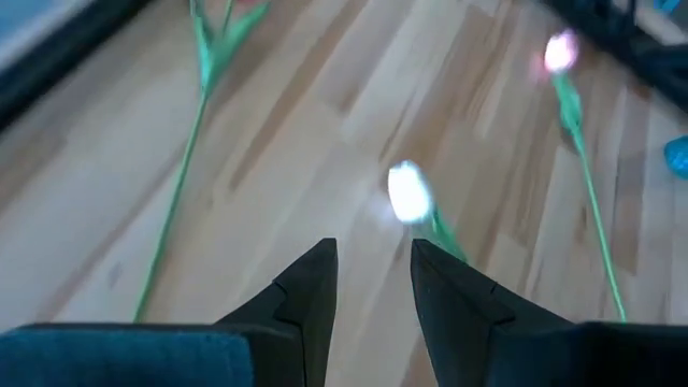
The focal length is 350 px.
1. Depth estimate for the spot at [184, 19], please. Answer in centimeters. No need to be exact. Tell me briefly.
That's 29 centimetres.
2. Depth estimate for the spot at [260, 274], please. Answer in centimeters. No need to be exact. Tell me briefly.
That's 25 centimetres.
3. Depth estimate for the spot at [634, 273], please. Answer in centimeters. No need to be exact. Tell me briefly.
That's 38 centimetres.
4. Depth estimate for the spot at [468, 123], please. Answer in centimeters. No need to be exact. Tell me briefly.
That's 36 centimetres.
